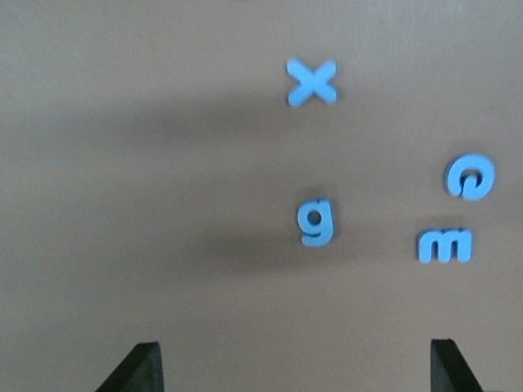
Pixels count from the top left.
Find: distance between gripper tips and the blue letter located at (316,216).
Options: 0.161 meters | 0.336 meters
0.161 meters

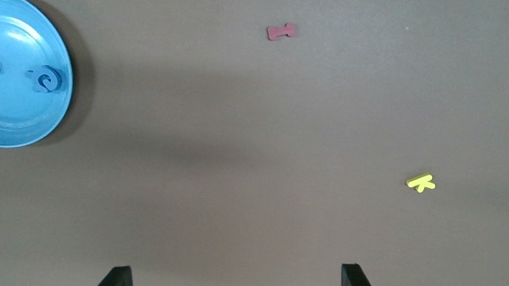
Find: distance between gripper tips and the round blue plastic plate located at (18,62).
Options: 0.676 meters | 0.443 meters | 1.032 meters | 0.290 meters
0.443 meters

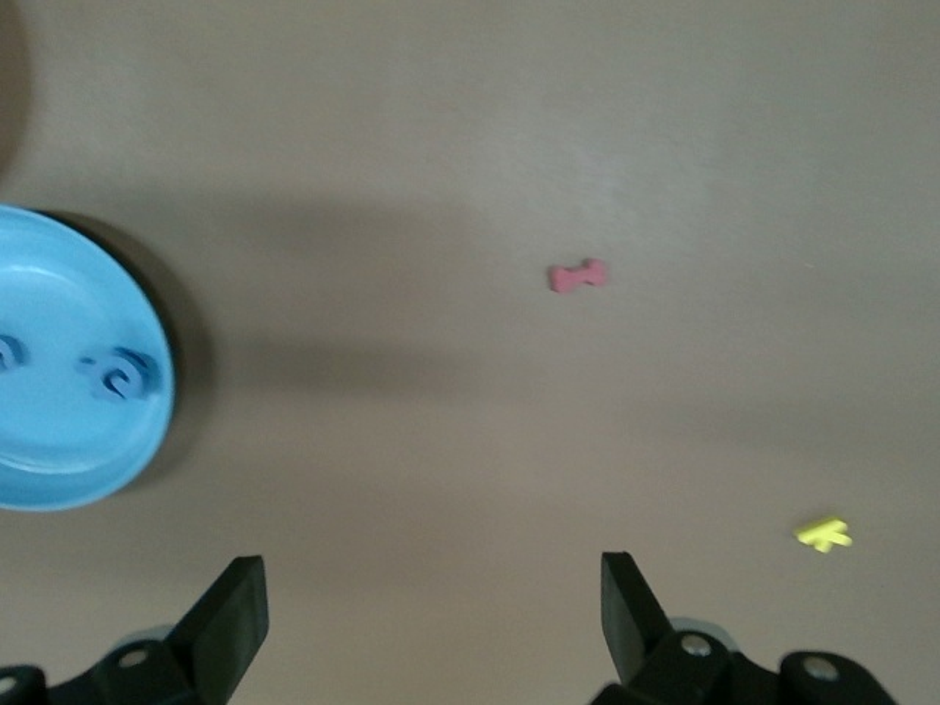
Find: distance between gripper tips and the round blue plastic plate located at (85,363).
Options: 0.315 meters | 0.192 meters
0.315 meters

